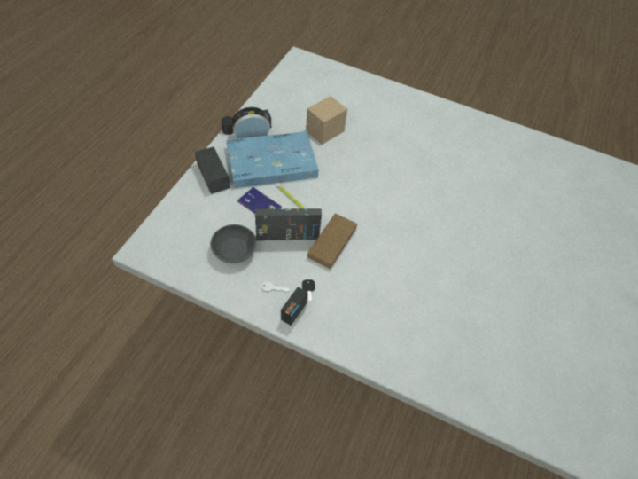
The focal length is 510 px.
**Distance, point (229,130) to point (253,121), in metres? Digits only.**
0.085

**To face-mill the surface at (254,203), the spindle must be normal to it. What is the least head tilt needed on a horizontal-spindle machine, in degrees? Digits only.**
90

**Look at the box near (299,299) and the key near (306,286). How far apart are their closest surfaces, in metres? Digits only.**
0.006

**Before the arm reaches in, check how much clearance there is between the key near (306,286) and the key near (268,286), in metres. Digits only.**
0.025

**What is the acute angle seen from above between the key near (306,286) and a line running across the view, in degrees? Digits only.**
85

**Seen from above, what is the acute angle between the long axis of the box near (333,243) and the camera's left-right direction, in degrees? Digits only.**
61

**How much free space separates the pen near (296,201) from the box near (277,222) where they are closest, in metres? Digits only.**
0.051

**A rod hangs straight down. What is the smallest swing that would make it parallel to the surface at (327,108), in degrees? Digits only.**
90

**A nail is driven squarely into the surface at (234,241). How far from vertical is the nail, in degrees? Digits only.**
2

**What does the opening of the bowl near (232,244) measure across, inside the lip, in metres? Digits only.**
0.084

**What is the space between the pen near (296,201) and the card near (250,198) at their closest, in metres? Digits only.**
0.027

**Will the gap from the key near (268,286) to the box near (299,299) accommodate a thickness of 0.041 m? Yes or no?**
No

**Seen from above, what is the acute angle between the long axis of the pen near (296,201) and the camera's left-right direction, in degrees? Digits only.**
47

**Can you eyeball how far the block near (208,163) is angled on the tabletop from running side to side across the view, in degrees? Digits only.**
64

